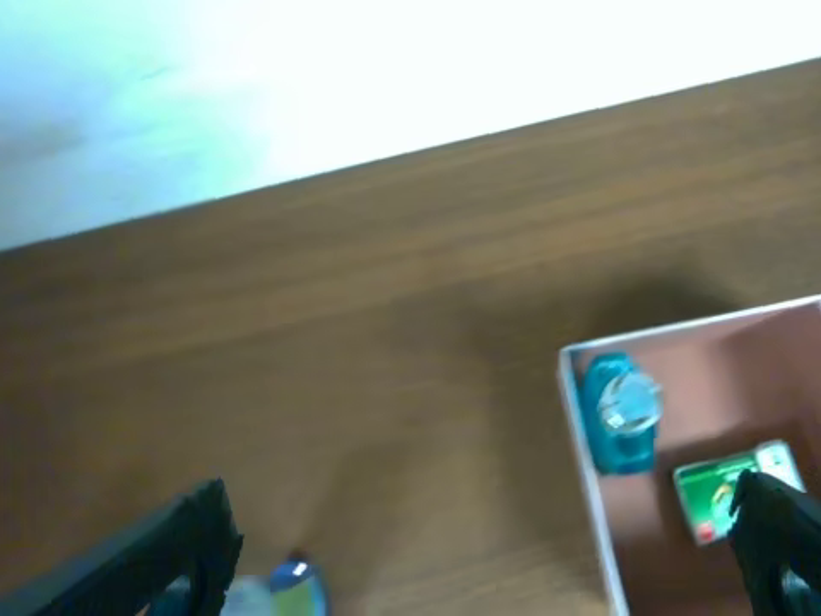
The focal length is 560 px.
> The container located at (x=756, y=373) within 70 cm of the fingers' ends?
Yes
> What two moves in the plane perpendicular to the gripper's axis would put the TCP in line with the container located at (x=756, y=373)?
22.4 cm right and 18.2 cm down
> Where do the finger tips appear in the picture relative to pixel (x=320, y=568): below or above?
Above
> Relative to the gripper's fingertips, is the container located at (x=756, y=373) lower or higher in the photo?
Higher
